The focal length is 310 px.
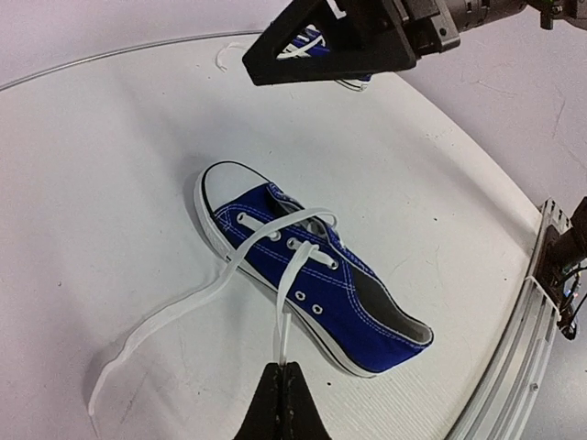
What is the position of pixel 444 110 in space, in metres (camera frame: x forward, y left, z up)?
(0.668, -0.389, 0.254)

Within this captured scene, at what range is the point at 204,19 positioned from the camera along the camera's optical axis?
1.815 feet

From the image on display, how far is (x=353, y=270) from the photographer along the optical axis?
0.767 ft

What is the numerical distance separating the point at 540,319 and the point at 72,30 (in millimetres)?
882

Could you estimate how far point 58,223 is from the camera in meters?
0.250

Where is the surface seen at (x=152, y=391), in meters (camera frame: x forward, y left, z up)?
(0.197, 0.101, -0.136)

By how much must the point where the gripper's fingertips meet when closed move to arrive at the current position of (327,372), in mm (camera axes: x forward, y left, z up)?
(151, -36, -85)

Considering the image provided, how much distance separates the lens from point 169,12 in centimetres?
49.0

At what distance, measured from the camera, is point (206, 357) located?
226 millimetres

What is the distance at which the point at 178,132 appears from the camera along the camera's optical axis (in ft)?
1.195

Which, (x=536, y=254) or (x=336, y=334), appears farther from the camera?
(x=536, y=254)

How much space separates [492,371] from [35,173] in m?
0.565

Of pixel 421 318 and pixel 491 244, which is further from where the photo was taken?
pixel 491 244

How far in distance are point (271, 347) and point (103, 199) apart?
0.218 m

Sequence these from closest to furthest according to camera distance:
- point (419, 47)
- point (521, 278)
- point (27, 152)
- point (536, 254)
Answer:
1. point (419, 47)
2. point (27, 152)
3. point (521, 278)
4. point (536, 254)

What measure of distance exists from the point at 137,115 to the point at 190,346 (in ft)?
0.974

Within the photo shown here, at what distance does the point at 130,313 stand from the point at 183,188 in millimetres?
143

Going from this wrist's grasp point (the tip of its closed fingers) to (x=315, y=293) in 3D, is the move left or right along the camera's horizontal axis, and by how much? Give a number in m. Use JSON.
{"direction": "right", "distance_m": 0.023}

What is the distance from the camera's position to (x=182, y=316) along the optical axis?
0.788ft

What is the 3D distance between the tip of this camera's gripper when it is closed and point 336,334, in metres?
0.150

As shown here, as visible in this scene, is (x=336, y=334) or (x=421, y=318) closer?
(x=336, y=334)

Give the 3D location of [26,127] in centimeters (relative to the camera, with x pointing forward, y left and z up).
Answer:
(30.2, 34.1, 11.4)

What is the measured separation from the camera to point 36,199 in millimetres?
255

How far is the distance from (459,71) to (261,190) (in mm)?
607

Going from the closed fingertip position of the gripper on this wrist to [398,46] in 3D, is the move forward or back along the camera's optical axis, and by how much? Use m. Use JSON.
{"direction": "forward", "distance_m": 0.030}

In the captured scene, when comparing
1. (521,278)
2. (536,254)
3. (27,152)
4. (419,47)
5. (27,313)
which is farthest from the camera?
(536,254)

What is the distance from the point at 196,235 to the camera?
29.0 cm
